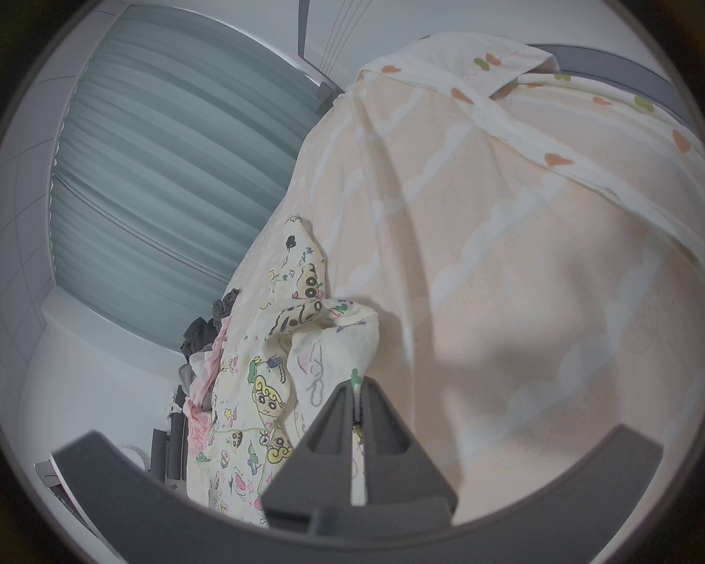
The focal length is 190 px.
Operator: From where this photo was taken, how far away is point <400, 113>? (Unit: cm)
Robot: 15
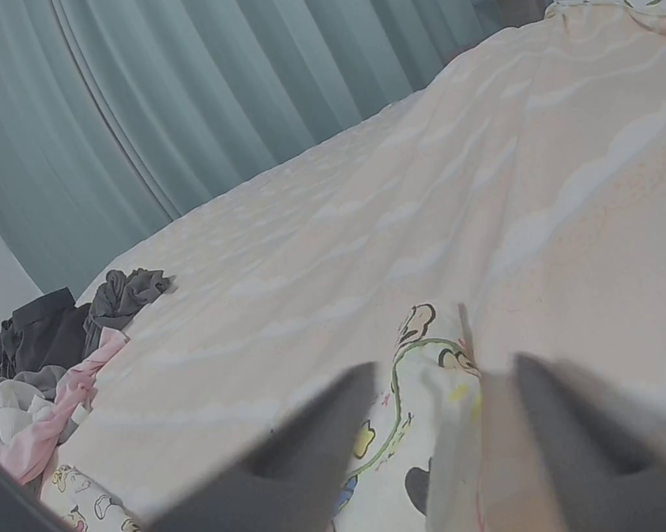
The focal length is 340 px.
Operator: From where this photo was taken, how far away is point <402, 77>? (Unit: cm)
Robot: 109
